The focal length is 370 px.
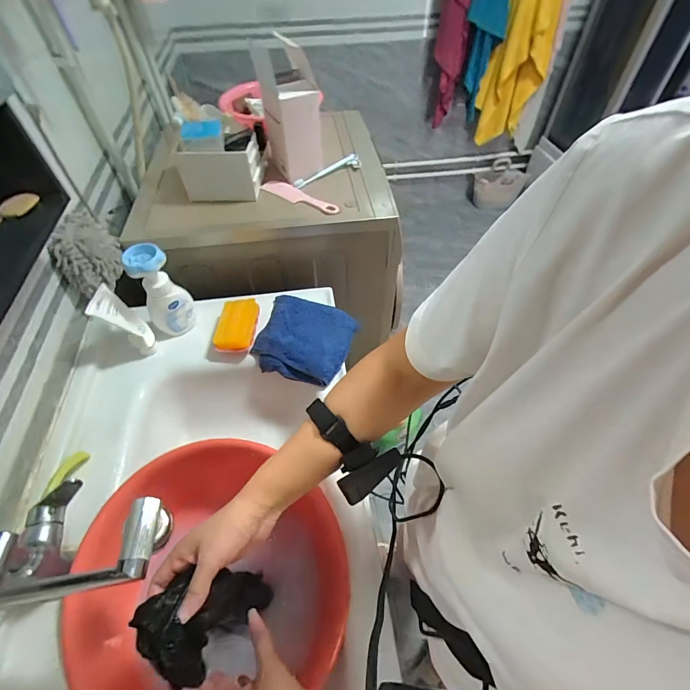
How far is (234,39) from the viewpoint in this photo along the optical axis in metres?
1.365

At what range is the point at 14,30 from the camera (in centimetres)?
65.7

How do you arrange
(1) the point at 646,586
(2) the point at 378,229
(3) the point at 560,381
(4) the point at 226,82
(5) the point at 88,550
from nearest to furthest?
(1) the point at 646,586, (3) the point at 560,381, (5) the point at 88,550, (2) the point at 378,229, (4) the point at 226,82

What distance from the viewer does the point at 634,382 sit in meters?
0.184

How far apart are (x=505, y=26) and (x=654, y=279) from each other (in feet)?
7.432

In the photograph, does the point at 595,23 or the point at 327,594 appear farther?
the point at 595,23

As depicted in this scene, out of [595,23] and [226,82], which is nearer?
[226,82]

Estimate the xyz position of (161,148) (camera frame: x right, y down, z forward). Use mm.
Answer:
(-626, -669, 1253)

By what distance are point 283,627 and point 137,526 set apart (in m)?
0.303

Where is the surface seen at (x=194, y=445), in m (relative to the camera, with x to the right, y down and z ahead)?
(-0.227, 0.151, 0.554)

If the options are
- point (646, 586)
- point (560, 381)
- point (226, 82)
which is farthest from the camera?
point (226, 82)

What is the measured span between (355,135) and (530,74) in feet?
4.713

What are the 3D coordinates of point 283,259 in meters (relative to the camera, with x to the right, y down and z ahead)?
(-0.145, -0.203, 0.870)

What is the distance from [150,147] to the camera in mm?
1223

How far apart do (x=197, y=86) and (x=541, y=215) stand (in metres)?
1.907

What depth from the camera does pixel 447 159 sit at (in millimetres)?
2232

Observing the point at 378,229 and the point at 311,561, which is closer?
the point at 311,561

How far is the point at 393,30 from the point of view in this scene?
60.65 inches

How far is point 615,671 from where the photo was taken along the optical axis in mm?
195

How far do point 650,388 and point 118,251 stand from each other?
84.8 centimetres

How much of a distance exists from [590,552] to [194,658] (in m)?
0.371

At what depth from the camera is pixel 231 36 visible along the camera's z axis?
1.338 metres

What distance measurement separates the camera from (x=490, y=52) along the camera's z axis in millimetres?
1816
